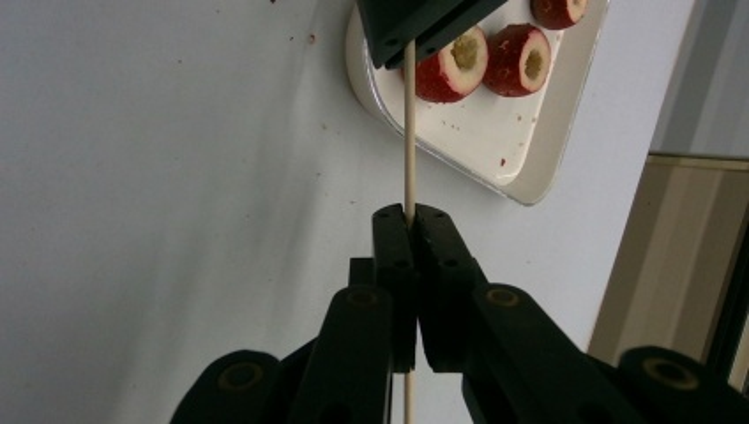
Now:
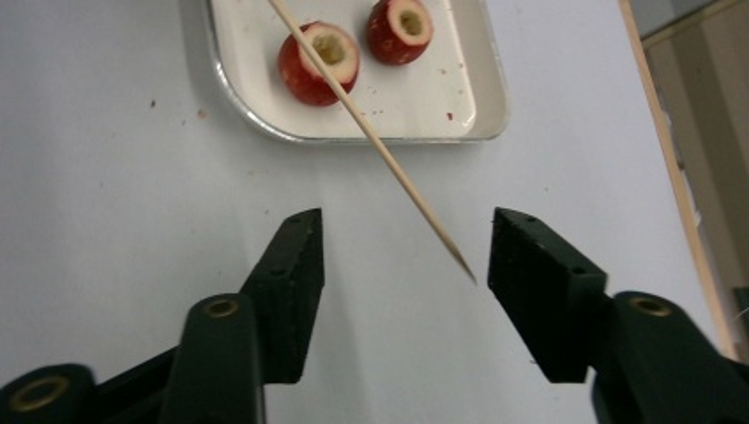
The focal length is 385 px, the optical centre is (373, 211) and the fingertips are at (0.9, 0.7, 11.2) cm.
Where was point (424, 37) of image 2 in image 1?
[536, 85]
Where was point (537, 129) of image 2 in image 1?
[550, 208]
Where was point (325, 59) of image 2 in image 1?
[455, 57]
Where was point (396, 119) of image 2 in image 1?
[465, 142]
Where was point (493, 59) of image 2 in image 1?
[565, 131]
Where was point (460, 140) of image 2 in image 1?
[501, 191]
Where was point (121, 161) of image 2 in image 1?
[211, 46]
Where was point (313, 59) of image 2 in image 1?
[448, 52]
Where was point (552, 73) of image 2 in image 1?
[584, 163]
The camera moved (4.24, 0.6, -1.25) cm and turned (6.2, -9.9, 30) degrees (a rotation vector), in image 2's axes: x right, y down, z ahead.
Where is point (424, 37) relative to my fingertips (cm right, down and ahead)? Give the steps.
In image 1: (536, 85)
Lens distortion: small
Without the rotation = (536, 85) rotated by (-6.2, 9.9, -30) degrees = (529, 37)
Disparity in x = 529 − 424 = 105 px
Pixels from centre = 529 − 373 = 156 px
Depth = (focal length × move right − pixels from centre × move ahead) / disparity = (385 × 4.24 − 156 × (-1.25)) / 105 = (1632.4 − (-195)) / 105 = 1827.4 / 105 = 17.4 cm
Right of the camera = (x − centre x) × depth / focal length = (424 − 373) × 17.4 / 385 = 2.3 cm
Down from the camera = (y − centre y) × depth / focal length = (37 − 211) × 17.4 / 385 = -7.9 cm
Offset = (right, down, depth) − fingertips = (2.3, -7.9, 17.4) − (0.9, 0.7, 11.2) = (1.4, -8.6, 6.2) cm
Would closing now pinch that exact spot? no
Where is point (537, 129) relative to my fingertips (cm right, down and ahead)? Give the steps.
In image 1: (550, 208)
Lens distortion: small
Without the rotation = (550, 208) rotated by (-6.2, 9.9, -30) degrees = (616, 135)
Disparity in x = 616 − 537 = 79 px
Pixels from centre = 616 − 373 = 243 px
Depth = (focal length × move right − pixels from centre × move ahead) / disparity = (385 × 4.24 − 243 × (-1.25)) / 79 = (1632.4 − (-303.75)) / 79 = 1936.15 / 79 = 24.5 cm
Right of the camera = (x − centre x) × depth / focal length = (537 − 373) × 24.5 / 385 = 10.4 cm
Down from the camera = (y − centre y) × depth / focal length = (129 − 211) × 24.5 / 385 = -5.2 cm
Offset = (right, down, depth) − fingertips = (10.4, -5.2, 24.5) − (0.9, 0.7, 11.2) = (9.5, -5.9, 13.3) cm
Would closing now pinch that exact spot? no
